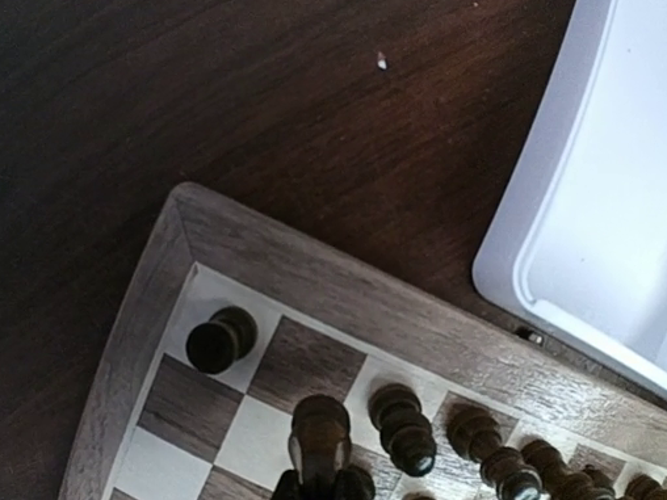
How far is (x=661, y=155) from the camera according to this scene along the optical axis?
166 mm

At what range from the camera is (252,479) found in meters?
0.138

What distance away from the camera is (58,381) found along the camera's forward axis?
161mm

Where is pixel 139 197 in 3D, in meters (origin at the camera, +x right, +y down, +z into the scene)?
(-0.077, -0.021, 0.164)

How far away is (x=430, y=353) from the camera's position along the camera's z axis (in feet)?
0.462

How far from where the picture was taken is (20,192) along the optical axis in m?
0.163

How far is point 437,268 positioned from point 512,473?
0.085m

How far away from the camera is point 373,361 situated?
5.52 inches

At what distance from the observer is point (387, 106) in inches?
6.60

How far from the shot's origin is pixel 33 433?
160 mm

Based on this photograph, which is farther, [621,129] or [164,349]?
[621,129]

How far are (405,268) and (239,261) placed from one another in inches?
2.48

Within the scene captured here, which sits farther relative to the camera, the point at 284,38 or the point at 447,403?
the point at 284,38

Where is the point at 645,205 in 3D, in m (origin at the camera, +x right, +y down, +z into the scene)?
(0.140, -0.021, 0.165)

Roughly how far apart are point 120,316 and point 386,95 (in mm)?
130

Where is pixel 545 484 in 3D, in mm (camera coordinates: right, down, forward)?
(70, 76, 120)

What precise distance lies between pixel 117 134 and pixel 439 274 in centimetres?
14.2

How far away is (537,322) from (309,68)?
0.420 feet

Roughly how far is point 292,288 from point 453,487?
3.64 inches

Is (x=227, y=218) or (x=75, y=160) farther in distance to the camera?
(x=75, y=160)

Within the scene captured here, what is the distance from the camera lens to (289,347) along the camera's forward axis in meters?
0.140
